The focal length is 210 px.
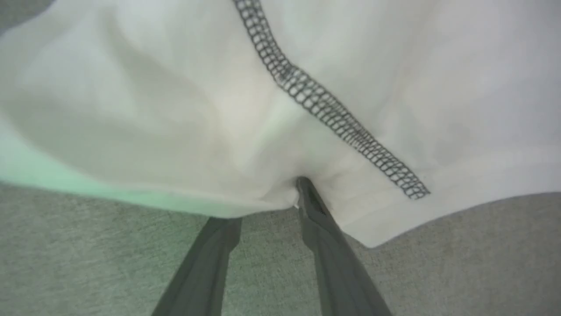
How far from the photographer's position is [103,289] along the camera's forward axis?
8.3cm

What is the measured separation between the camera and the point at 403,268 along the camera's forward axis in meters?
0.099

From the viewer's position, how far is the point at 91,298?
8.4cm

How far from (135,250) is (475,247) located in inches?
6.09

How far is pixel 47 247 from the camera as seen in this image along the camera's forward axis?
7.9 centimetres

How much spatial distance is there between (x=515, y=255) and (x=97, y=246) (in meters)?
0.197

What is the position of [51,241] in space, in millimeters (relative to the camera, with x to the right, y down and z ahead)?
(-89, 28, 79)

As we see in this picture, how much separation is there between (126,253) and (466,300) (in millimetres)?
162

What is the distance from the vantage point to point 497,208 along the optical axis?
0.098 metres

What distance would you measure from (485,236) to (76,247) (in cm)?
18.2

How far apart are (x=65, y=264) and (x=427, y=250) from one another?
156 mm

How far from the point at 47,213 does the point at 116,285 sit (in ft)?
0.127

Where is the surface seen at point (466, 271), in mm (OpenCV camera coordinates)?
(94, 52, 103)

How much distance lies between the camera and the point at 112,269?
83 mm

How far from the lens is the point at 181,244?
0.085 meters

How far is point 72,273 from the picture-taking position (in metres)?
0.082

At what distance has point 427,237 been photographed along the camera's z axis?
0.098 meters

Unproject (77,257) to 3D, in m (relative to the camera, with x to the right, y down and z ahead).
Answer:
(-0.080, 0.035, 0.081)
